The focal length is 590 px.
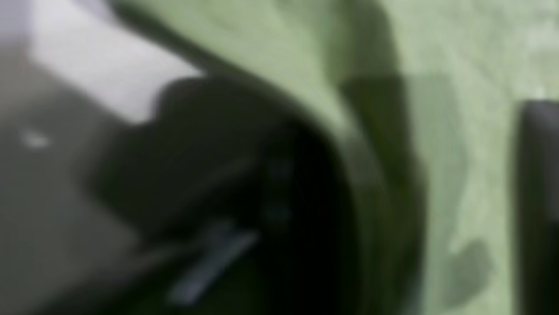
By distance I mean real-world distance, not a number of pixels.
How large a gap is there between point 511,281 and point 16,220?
10.4 cm

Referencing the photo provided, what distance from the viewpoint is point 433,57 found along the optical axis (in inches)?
5.00

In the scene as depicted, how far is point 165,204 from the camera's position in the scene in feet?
0.415

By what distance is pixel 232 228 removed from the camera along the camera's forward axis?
9.0cm

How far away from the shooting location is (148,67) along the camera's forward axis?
0.421 ft

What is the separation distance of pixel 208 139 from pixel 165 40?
2.1cm

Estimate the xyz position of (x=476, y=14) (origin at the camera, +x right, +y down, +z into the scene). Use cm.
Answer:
(4.9, -3.7, 14.3)

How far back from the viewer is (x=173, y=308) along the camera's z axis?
7.7cm

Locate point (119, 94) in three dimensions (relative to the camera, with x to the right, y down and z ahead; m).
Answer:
(-0.030, -0.012, 0.130)

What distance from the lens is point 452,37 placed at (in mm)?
136

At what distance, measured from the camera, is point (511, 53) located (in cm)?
14.4

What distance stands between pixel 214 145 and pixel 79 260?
1.34 inches

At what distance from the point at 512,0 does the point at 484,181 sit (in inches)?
2.03

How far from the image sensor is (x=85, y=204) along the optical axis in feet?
0.417

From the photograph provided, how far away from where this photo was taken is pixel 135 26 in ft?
0.425

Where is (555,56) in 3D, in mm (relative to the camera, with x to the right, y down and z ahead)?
(74, -28, 147)

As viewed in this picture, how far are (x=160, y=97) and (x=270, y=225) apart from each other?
4.6 centimetres
